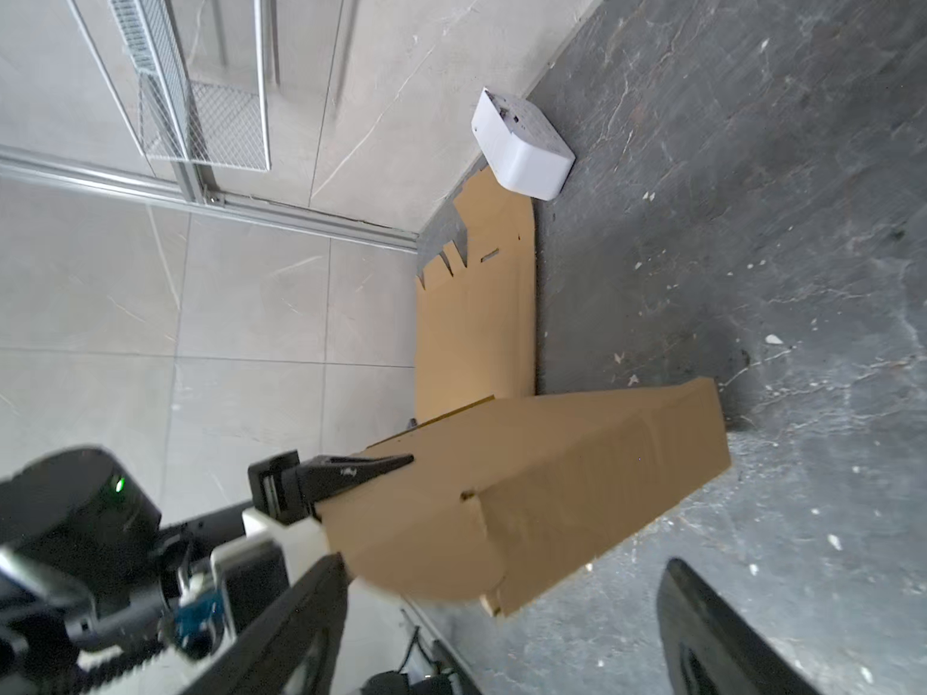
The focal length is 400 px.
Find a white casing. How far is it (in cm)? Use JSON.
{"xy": [529, 156], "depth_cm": 38.2}
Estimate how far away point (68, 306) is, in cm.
67.0
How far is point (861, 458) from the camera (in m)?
0.20
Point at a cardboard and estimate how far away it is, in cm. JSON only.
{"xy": [533, 481], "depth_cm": 16.7}
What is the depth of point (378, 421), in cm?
88.8
